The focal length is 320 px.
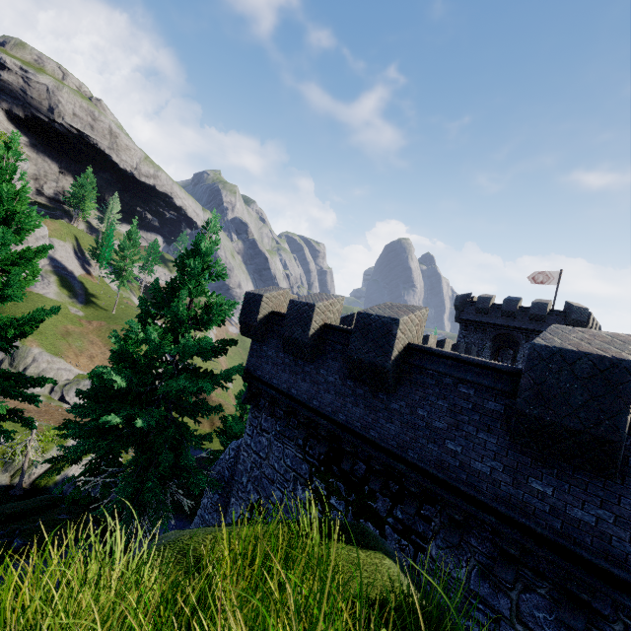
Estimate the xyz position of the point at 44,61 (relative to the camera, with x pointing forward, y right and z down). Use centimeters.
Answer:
(6544, -5613, -5266)

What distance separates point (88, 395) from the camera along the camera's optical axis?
1084cm

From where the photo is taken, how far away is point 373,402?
812 centimetres

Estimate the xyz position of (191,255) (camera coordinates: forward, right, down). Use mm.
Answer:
(11117, -4360, -2102)

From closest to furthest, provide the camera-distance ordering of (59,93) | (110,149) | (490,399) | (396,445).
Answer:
(490,399) → (396,445) → (59,93) → (110,149)

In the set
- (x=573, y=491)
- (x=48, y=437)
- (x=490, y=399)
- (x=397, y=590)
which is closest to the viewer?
(x=397, y=590)

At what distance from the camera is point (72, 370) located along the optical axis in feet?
126

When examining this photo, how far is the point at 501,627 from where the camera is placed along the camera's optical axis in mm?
5855

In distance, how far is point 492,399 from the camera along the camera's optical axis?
20.3 ft

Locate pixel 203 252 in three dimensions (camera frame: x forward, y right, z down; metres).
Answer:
(11.03, -3.91, -2.19)

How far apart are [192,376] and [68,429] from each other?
7970 millimetres

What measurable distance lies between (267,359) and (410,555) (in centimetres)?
716

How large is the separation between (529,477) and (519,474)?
164mm

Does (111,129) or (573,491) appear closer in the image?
(573,491)

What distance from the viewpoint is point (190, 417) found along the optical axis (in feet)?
40.7

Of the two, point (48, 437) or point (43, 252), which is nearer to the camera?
point (43, 252)

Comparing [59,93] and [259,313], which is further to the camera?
[59,93]

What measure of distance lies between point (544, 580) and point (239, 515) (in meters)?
10.1

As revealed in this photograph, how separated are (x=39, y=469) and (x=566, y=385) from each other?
93.2ft

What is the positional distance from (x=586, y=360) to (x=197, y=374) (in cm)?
1097

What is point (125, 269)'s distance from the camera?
173ft

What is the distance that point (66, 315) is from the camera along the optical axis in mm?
46812

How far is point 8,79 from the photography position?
55.2 m
